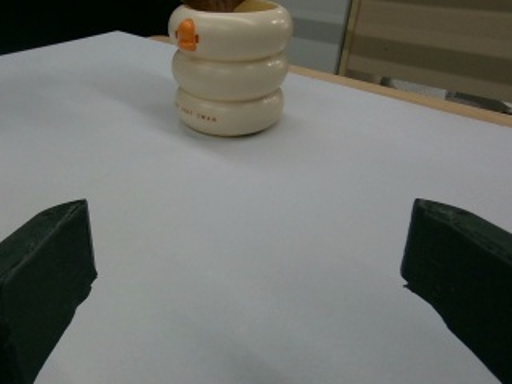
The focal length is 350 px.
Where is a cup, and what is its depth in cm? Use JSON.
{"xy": [231, 63], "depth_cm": 27.1}
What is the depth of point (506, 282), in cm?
6.7
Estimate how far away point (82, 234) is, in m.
0.086
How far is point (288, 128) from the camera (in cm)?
32.5
